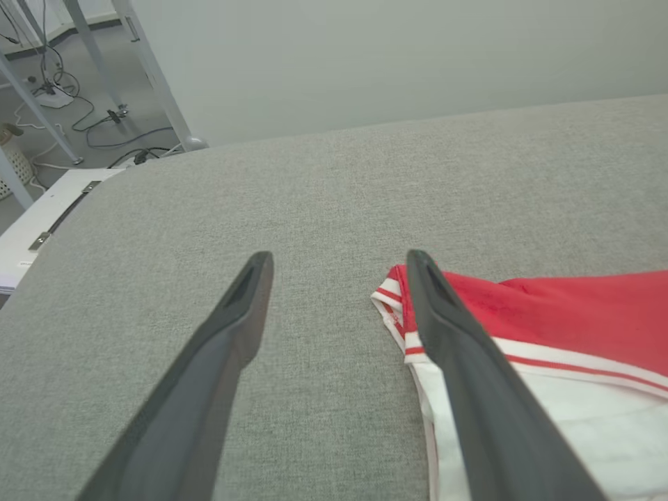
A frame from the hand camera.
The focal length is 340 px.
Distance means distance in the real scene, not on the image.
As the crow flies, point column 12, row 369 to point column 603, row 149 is 20.3 inches.
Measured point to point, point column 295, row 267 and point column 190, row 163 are 8.7 inches apart.
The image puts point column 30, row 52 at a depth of 74.8 inches.
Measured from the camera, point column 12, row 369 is 9.4 inches away.
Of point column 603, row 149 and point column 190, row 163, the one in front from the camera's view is point column 603, row 149.
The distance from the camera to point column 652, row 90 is 21.9 inches.
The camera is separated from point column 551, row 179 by 11.0 inches.
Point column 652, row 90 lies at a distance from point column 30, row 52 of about 114.4 inches.
